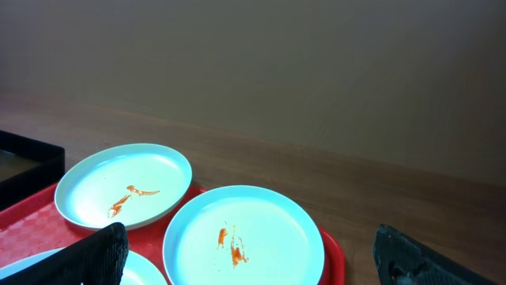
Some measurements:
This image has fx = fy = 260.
Is the tool tip left of the tray at column 35, row 229?
a: No
b: Yes
a: No

the move, not forward, that aims the claw at the plate at column 243, row 237?
a: left by 11 mm; up by 170 mm
b: left by 11 mm; down by 170 mm
b: left by 11 mm; down by 170 mm

Robot self-check: advance 90 mm in gripper direction; still short of the tray at column 35, row 229?
a: No
b: Yes
b: Yes

